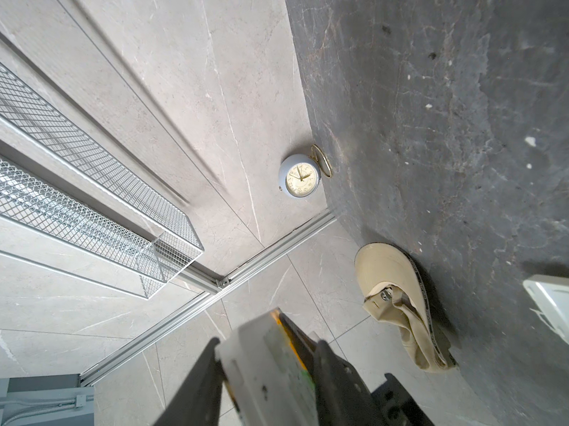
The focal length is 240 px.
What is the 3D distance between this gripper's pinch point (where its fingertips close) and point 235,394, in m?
0.027

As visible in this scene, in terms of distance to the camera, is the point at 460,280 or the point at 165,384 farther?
the point at 165,384

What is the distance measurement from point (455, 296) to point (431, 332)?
0.068 metres

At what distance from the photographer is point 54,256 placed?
407 millimetres

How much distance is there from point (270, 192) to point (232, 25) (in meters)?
0.334

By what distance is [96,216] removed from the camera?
364 mm

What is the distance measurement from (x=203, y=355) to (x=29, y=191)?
0.378 metres

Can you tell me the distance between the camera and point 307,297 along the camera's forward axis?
696mm

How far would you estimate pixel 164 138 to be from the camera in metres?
0.372

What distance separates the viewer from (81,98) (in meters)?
0.286

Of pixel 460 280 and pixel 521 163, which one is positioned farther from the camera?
pixel 460 280

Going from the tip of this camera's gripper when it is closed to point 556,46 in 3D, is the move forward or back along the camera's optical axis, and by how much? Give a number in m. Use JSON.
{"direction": "forward", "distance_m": 0.025}

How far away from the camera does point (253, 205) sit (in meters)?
0.594

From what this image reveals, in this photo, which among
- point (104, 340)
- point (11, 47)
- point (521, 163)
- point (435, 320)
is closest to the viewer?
point (521, 163)

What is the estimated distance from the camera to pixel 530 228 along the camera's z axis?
0.180m

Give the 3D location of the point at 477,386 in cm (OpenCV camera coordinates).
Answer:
(32.8, 27.6, 42.7)

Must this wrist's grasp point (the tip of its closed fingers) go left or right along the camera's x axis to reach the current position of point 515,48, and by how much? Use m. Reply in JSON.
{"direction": "right", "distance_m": 0.125}

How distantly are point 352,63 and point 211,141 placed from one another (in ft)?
0.856

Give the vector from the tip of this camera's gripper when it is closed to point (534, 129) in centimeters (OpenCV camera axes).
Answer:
(14.7, -9.5, 5.0)

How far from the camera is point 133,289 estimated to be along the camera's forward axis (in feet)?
1.849

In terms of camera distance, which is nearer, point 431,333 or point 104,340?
point 431,333

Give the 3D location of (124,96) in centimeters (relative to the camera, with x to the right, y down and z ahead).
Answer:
(-21.5, -14.7, 30.7)

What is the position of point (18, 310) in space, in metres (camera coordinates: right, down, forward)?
(-0.529, 0.181, 0.441)

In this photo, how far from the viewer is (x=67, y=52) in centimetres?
25.4

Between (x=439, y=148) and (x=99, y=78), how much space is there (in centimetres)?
38.2

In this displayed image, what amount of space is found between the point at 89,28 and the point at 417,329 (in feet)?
1.999

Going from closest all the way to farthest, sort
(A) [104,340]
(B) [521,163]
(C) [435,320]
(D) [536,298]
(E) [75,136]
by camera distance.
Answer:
1. (B) [521,163]
2. (D) [536,298]
3. (E) [75,136]
4. (C) [435,320]
5. (A) [104,340]
